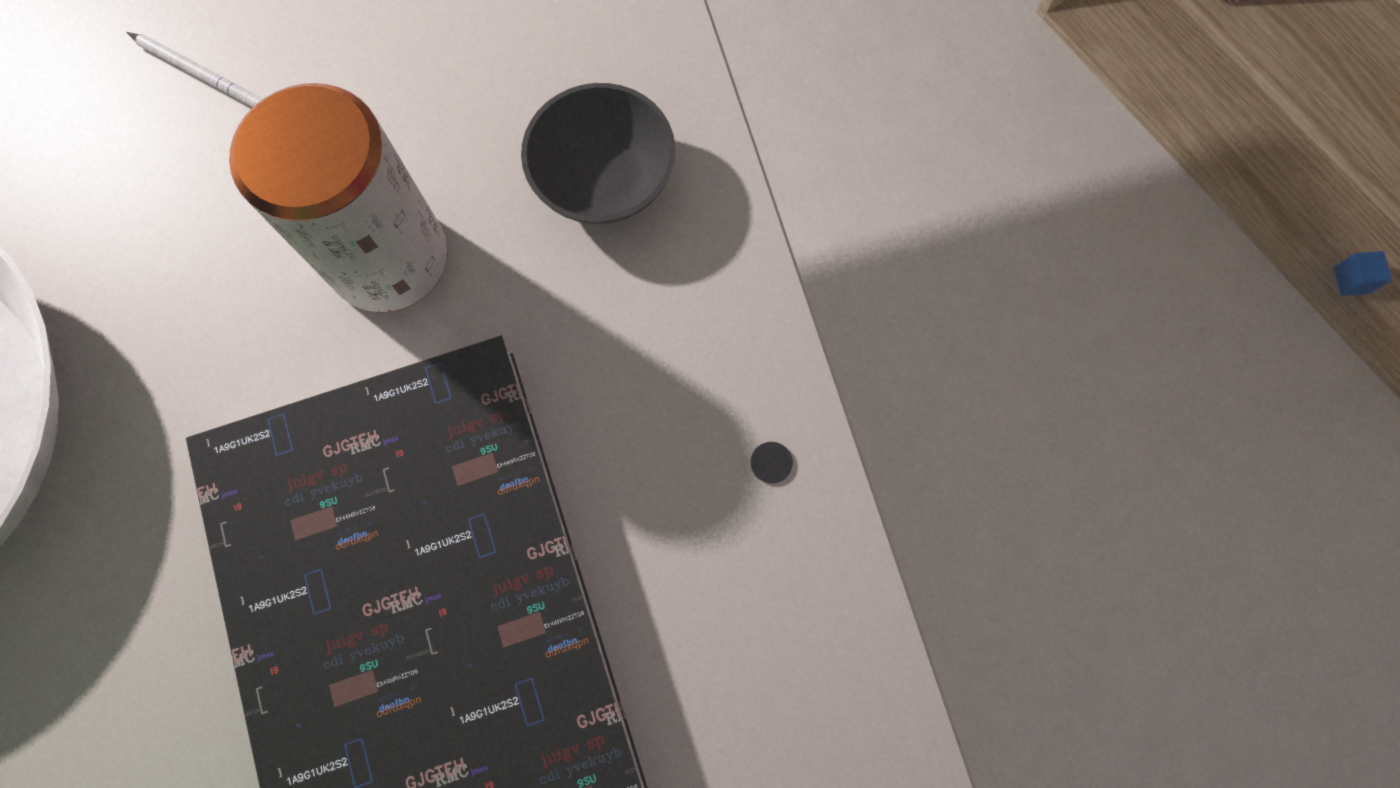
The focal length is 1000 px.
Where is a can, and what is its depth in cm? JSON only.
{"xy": [339, 195], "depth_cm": 42.3}
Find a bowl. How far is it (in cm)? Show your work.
Position in the image: (598, 153)
Endpoints: (521, 153), (674, 153)
Apparent span = 674 − 521 = 153 px
Real span ≈ 8.2 cm
Depth = focal length × real span ÷ apparent span = 1000 × 8.2 ÷ 153 = 53.6 cm
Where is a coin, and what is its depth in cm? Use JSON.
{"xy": [771, 462], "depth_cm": 51.2}
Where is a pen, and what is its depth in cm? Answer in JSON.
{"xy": [195, 69], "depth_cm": 57.0}
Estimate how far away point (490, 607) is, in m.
0.466
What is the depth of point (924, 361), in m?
1.393
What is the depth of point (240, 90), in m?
0.566
